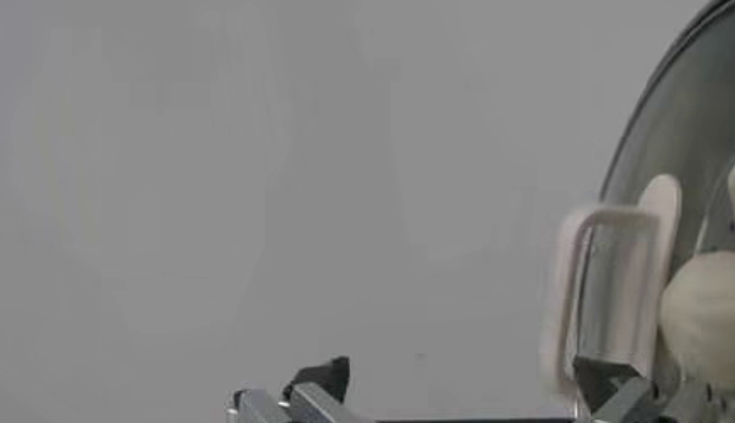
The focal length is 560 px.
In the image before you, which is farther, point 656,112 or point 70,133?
point 70,133

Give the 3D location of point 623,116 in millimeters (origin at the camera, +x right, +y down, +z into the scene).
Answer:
(254, -95, 531)

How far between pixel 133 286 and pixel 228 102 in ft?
0.67

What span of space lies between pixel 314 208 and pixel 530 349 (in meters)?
0.26

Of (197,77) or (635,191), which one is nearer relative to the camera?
(635,191)

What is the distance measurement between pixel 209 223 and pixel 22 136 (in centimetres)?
20.2

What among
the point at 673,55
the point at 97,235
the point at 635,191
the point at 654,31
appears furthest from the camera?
the point at 97,235

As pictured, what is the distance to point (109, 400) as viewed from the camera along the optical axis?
571 millimetres

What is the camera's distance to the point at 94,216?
581 mm

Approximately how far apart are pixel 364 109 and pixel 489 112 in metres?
0.12

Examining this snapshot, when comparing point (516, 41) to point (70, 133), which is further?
point (70, 133)

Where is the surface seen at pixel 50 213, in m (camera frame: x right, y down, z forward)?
(-0.309, 0.003, 0.585)

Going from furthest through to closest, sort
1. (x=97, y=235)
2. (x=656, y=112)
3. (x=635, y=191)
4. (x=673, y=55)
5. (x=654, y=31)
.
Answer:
(x=97, y=235)
(x=654, y=31)
(x=635, y=191)
(x=656, y=112)
(x=673, y=55)

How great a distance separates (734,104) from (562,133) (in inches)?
9.46

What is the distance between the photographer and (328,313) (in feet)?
1.81

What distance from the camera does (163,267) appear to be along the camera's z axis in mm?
572

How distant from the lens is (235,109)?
0.57 meters

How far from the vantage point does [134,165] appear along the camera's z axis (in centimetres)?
57.9

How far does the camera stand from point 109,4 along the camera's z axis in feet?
1.93

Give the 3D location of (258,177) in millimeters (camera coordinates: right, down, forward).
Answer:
(-105, -33, 566)

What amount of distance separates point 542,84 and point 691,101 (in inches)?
9.43

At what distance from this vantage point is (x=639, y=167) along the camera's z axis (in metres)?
0.34

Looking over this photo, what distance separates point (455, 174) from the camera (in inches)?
21.50
